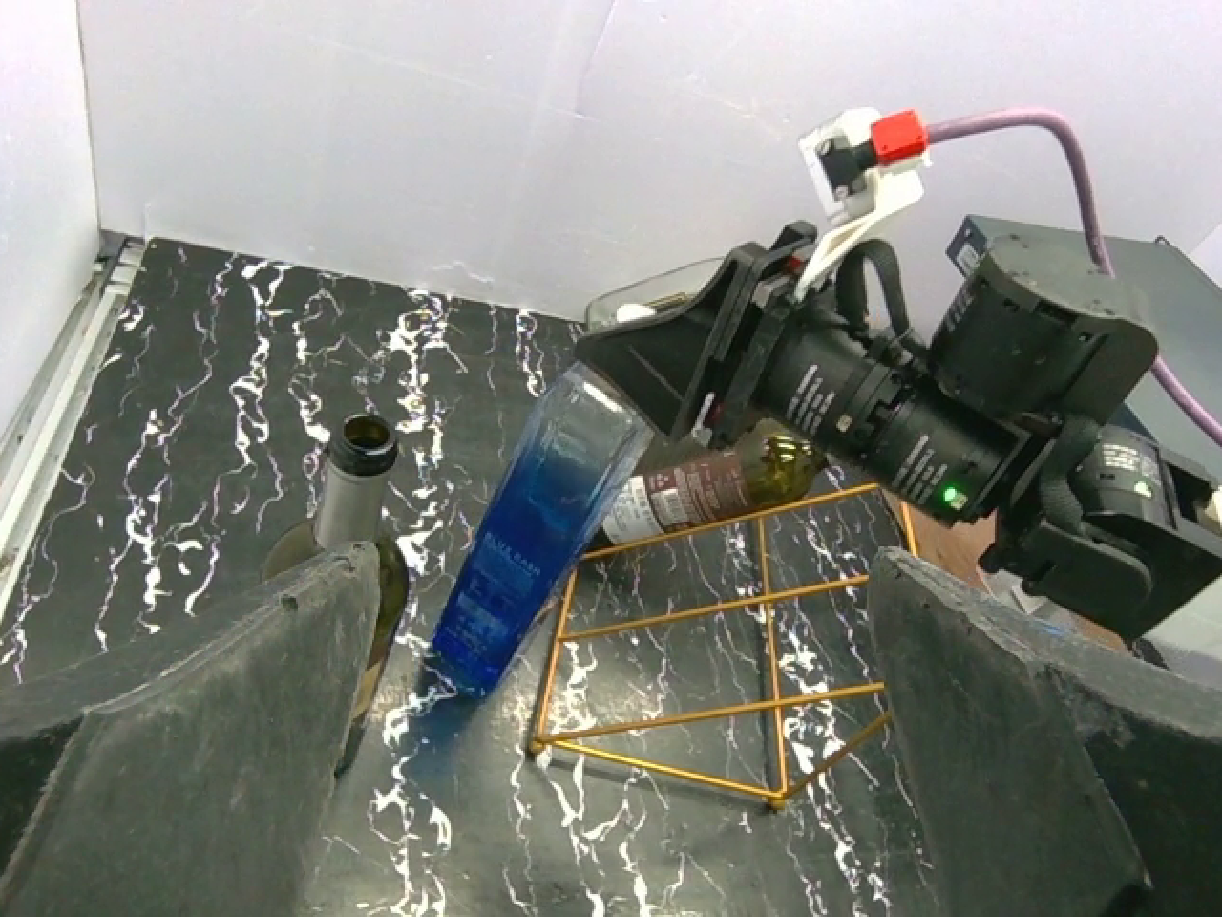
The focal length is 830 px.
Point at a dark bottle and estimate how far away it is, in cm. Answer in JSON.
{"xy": [363, 447], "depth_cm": 34.6}
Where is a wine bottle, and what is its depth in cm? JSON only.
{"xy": [745, 478], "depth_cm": 63.7}
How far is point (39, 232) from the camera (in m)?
0.656
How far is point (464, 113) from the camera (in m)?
0.770
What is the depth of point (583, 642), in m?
0.669
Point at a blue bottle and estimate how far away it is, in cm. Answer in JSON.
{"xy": [583, 440], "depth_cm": 44.1}
